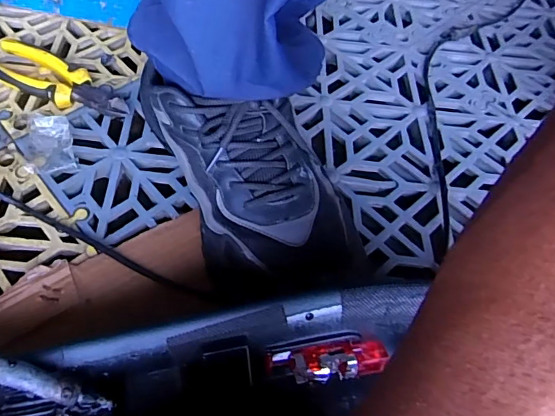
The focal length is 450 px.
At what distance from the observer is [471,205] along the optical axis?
42.9 cm

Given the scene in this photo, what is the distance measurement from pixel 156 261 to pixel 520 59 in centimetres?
47.1

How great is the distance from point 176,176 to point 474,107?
1.029ft

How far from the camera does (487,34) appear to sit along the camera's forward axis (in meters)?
0.568

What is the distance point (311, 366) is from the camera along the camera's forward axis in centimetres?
24.1

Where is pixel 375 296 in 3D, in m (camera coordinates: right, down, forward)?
(0.047, 0.045, 0.237)

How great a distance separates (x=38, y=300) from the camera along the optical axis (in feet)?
0.938

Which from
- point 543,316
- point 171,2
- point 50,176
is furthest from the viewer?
point 50,176

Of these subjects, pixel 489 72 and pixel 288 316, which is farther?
pixel 489 72

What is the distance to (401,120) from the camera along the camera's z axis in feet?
1.537

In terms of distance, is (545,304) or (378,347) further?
(378,347)

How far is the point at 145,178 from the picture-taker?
14.53 inches

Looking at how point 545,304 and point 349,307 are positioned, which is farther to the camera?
point 349,307

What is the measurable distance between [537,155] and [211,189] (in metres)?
0.210

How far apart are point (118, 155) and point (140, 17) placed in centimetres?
14.3

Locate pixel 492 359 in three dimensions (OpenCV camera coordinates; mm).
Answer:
(45, 33, 106)

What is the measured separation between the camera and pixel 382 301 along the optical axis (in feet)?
0.782

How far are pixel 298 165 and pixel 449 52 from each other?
1.050 feet

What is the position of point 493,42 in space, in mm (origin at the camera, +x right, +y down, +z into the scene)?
(239, -188, 555)

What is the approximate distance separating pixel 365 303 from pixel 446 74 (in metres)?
0.365

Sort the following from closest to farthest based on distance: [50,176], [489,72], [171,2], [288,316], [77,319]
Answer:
[171,2] < [288,316] < [77,319] < [50,176] < [489,72]

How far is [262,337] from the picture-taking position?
23.1cm

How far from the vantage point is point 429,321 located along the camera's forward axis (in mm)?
129
